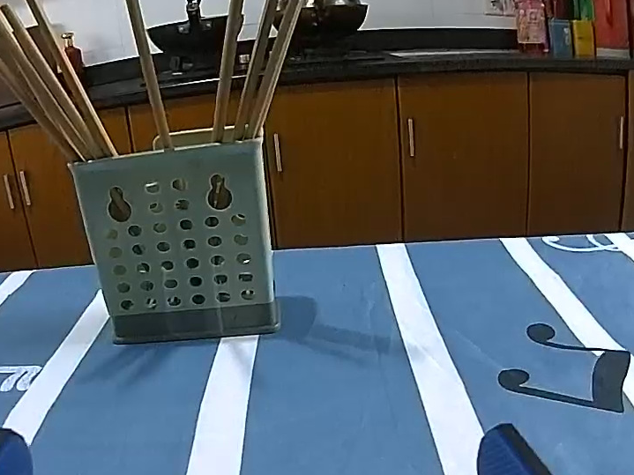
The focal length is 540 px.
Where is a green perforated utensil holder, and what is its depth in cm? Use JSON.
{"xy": [177, 224], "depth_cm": 36.5}
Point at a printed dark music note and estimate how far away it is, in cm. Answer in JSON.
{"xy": [613, 363], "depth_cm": 30.3}
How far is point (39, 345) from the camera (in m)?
0.416
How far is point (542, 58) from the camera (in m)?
1.337
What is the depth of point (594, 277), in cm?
42.1
